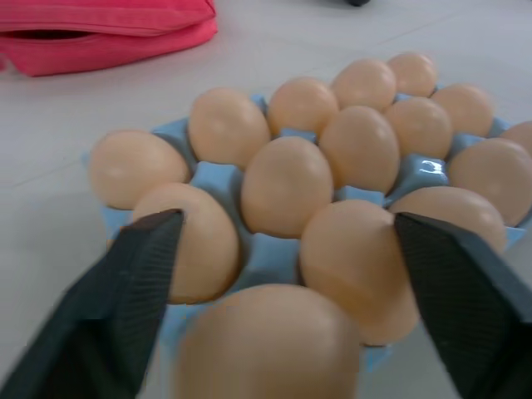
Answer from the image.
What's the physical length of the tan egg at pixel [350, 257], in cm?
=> about 4.6 cm
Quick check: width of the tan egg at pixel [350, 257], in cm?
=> about 3.0 cm
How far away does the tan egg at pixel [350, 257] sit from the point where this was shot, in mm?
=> about 98 mm
